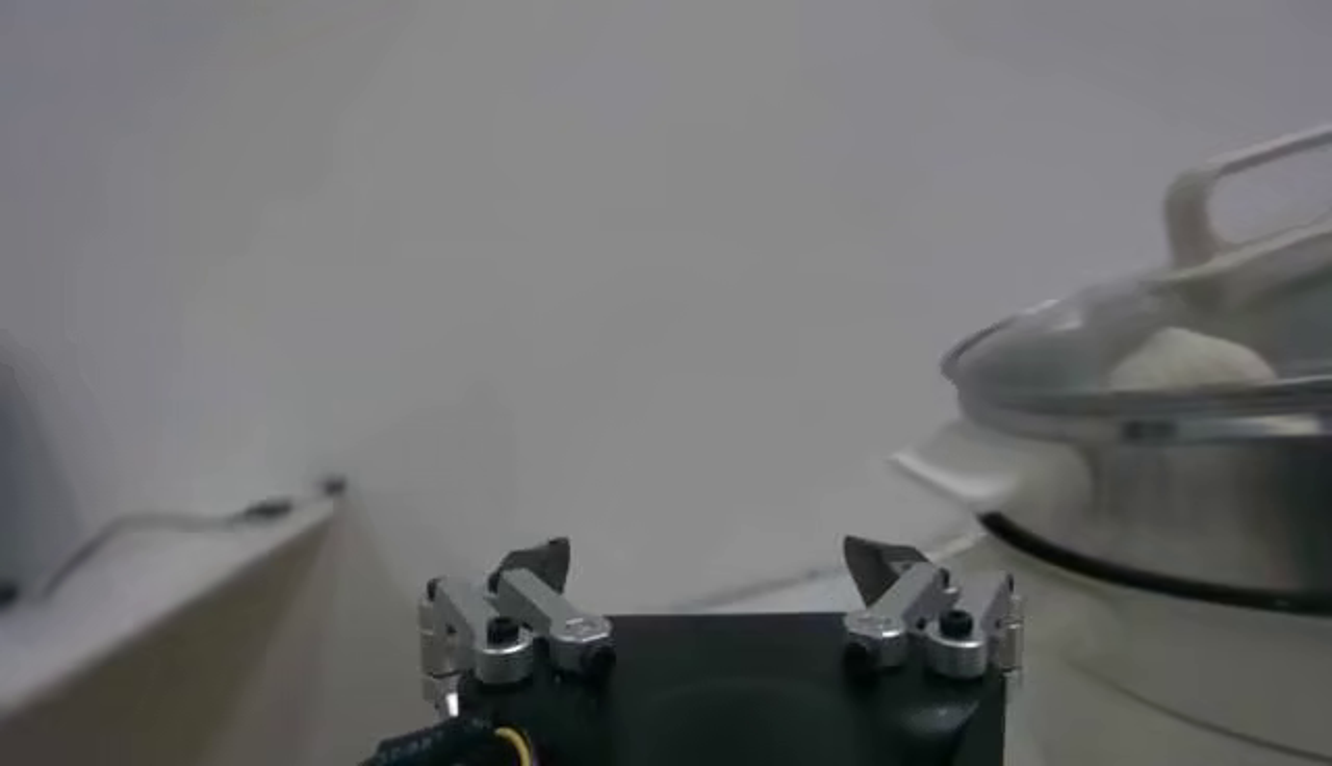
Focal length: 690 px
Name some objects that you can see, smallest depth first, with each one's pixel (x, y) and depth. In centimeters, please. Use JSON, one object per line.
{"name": "white electric steamer pot", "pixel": [1149, 456], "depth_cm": 22.3}
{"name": "glass pot lid", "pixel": [1247, 325], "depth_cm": 39.9}
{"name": "black cable", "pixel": [271, 508], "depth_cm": 59.1}

